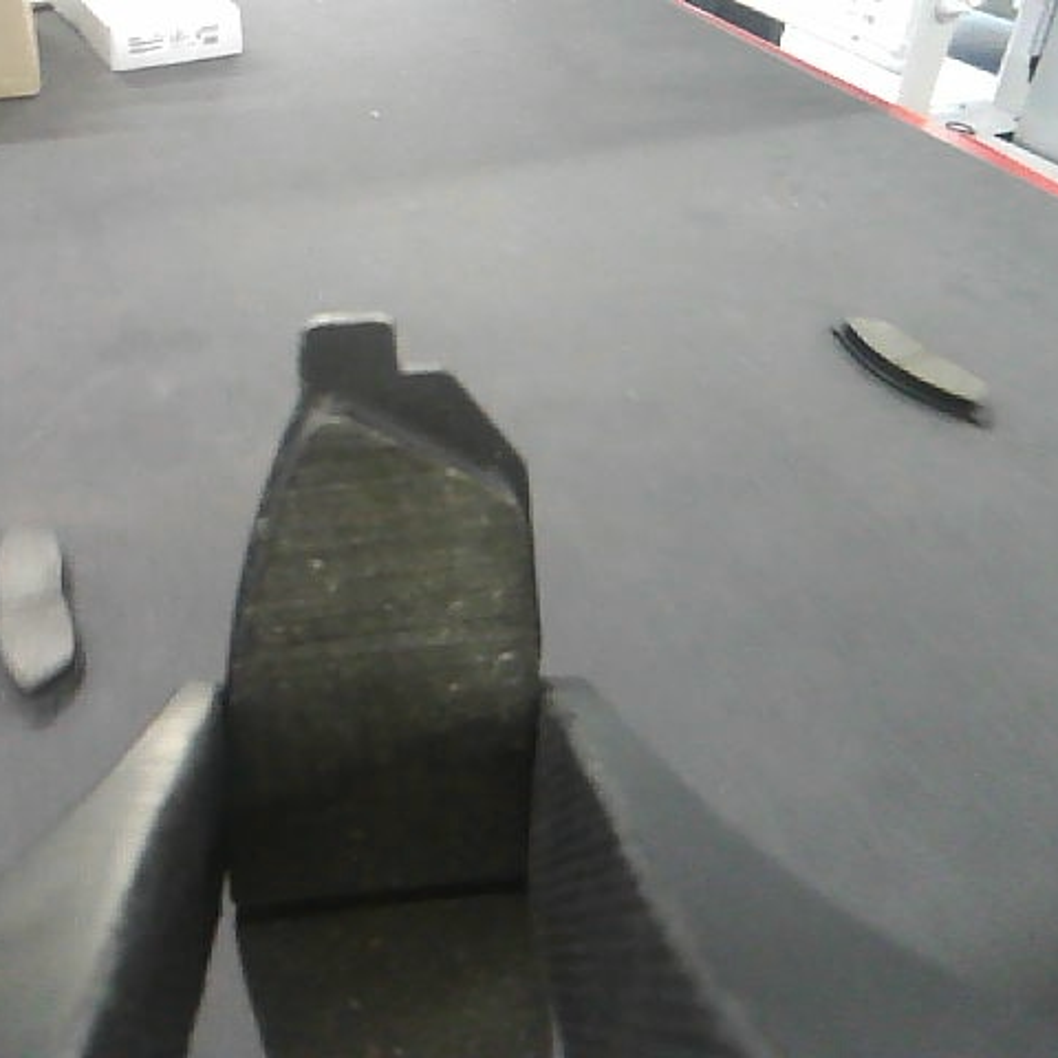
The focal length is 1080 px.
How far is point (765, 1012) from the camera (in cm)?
6.5
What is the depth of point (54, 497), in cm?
57.1
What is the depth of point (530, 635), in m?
0.122
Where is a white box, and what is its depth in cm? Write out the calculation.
Pixel: (137, 34)
Edge pixels: (84, 35), (241, 35)
Apparent span = 241 - 84 = 157 px
True span ≈ 16.5 cm
Distance from the camera = focal length · true span / apparent span = 1080 · 16.5 / 157 = 113.5 cm
